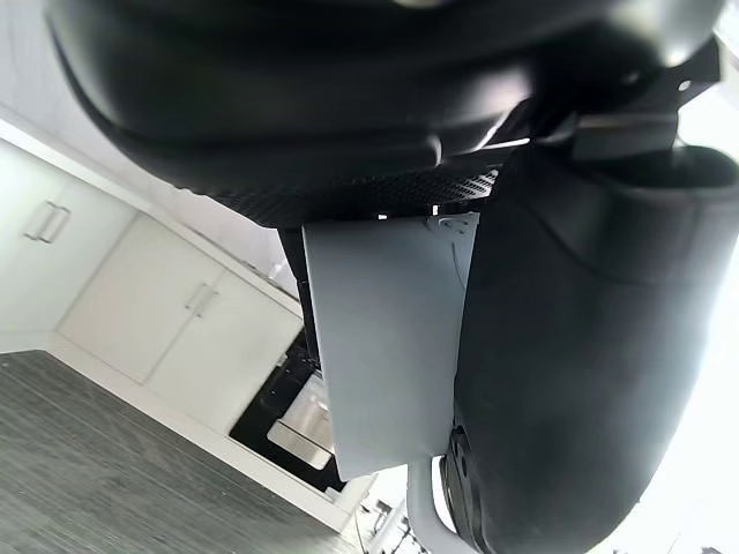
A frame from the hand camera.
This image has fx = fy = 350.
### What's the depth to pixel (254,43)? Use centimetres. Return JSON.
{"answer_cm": 4.2}

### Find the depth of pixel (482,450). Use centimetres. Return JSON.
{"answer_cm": 7.8}

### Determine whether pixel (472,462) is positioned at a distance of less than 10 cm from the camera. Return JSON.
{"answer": true}

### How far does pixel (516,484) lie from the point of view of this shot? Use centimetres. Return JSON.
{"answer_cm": 7.2}

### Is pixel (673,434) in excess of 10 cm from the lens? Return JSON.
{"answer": false}

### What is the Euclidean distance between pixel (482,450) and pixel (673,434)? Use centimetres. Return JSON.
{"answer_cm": 3.5}

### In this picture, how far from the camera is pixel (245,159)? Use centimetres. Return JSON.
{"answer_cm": 5.3}

